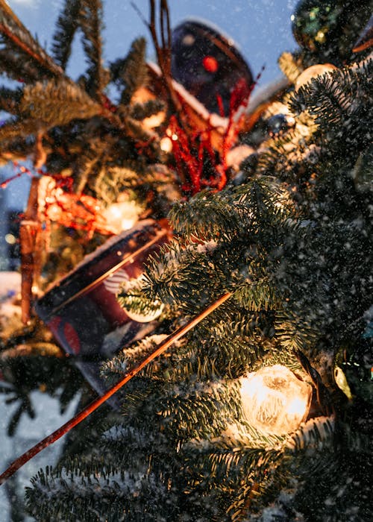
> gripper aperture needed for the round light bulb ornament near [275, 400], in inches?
The round light bulb ornament near [275, 400]: about 3.1 inches.
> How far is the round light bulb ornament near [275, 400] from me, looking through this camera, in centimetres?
Looks like 42.4 centimetres.
